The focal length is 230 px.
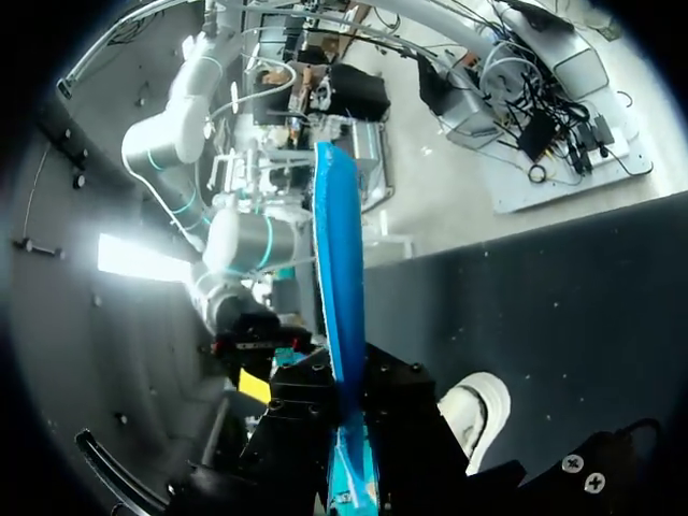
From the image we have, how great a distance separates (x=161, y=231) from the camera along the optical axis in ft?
9.427

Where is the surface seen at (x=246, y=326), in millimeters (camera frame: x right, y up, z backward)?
(-118, -71, -234)

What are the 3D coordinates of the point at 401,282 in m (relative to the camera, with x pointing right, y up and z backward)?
(0.091, -0.032, -0.397)

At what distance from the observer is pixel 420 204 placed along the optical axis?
1.441 meters

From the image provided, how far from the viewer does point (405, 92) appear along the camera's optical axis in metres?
1.424

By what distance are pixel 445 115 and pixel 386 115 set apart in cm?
128.9

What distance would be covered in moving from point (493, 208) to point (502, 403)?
90.9cm

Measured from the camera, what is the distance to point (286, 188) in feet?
11.673

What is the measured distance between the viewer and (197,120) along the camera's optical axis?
0.301 m

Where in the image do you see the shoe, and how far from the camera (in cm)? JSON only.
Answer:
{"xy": [473, 409], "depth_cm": 17.1}

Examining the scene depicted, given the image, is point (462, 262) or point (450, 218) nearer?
point (462, 262)

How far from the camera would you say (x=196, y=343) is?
4.084 metres

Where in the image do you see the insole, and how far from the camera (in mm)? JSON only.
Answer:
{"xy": [339, 291], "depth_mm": 74}

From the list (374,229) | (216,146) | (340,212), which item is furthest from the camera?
(216,146)

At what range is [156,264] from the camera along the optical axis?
2.194 metres

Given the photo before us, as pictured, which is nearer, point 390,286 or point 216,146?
point 390,286

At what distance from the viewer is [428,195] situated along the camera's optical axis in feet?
4.470

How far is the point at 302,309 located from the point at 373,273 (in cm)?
146.0

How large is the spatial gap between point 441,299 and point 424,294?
0.133 ft
